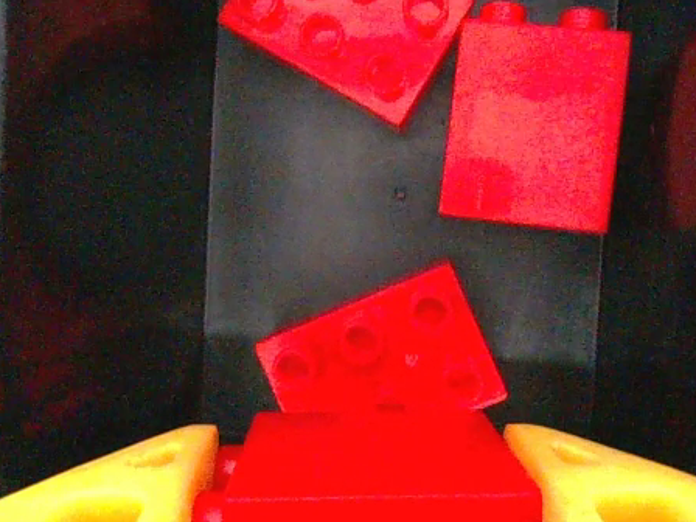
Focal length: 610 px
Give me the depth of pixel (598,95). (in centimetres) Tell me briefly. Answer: The z-distance from the camera to pixel (598,95) is 11.3 cm.
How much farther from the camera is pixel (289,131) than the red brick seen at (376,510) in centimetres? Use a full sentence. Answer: Taking the red brick seen at (376,510) as the reference, pixel (289,131) is farther away by 8.3 cm.
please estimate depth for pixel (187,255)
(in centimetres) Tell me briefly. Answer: Pixel (187,255) appears at a camera distance of 14.6 cm.
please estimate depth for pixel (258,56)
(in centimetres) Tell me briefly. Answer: Along the camera's viewing axis, pixel (258,56) is 15.2 cm out.
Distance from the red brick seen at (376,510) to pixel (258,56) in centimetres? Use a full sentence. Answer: The real-world distance between pixel (258,56) and the red brick seen at (376,510) is approximately 11.7 cm.
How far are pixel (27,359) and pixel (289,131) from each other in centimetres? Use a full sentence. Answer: The actual distance between pixel (27,359) and pixel (289,131) is close to 8.4 cm.
